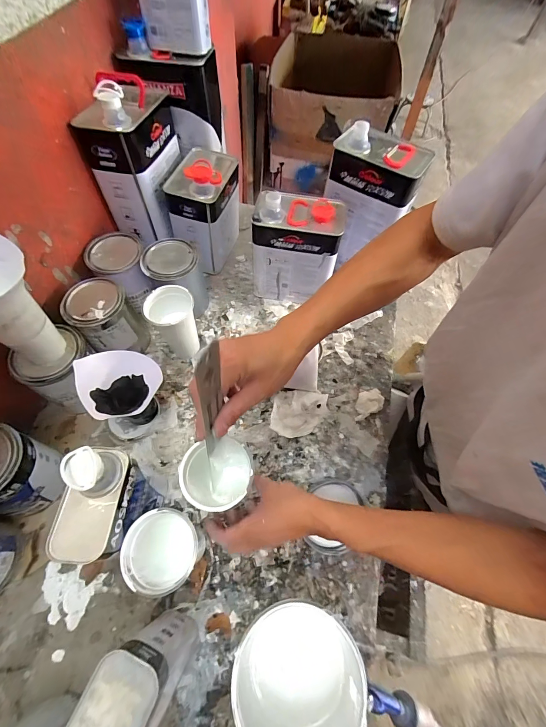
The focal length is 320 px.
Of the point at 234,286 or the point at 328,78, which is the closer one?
the point at 234,286

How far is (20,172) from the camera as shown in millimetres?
463

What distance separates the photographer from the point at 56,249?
0.544 m

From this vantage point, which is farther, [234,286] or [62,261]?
[234,286]

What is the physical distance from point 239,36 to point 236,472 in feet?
4.448

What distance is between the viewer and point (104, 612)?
44.3 cm

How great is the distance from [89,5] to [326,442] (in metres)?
0.793

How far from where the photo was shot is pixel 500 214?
0.937ft

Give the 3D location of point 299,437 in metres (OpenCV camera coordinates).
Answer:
(0.047, 0.128, 0.554)

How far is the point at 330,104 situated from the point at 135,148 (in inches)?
22.93

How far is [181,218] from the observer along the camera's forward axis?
638 mm

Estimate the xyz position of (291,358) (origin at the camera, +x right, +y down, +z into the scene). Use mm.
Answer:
(19, -6, 323)

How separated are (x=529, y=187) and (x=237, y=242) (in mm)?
656

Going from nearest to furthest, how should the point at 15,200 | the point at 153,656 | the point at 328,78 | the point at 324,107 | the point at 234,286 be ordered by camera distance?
the point at 153,656
the point at 15,200
the point at 234,286
the point at 324,107
the point at 328,78

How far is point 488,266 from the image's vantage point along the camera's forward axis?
0.298 m

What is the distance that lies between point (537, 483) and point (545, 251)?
179 millimetres

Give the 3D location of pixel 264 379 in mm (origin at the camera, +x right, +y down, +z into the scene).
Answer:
(-9, 16, 313)

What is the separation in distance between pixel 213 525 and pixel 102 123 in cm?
63.4

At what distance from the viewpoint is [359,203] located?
2.020ft

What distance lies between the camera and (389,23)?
1.653 meters

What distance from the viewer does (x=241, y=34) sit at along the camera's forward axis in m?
1.058

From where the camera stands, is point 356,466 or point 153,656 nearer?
point 153,656

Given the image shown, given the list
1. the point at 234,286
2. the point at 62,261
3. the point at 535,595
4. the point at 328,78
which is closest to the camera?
the point at 535,595
